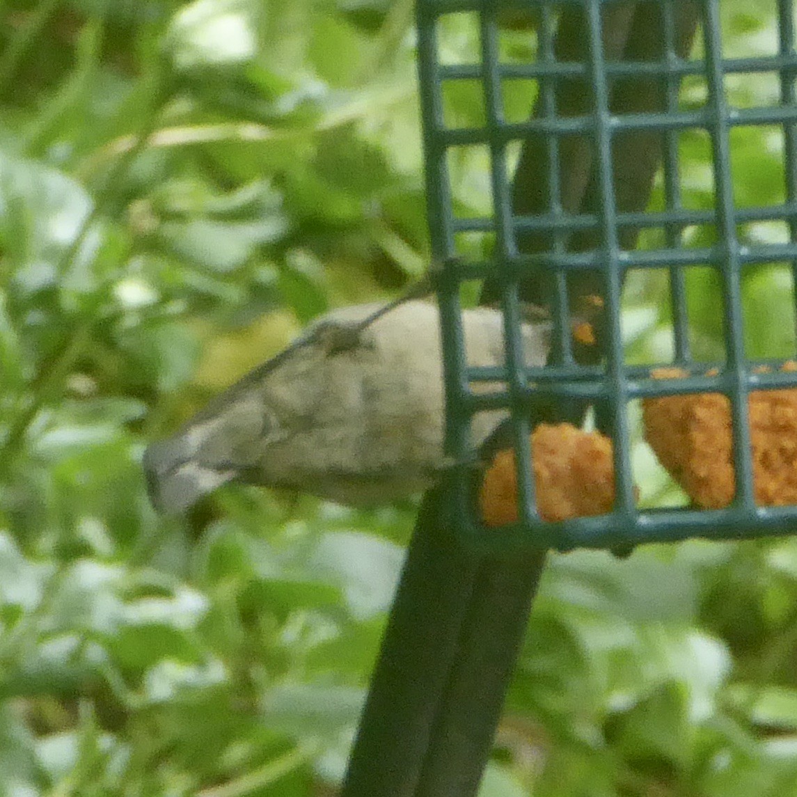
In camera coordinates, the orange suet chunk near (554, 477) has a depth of 17.6 inches.
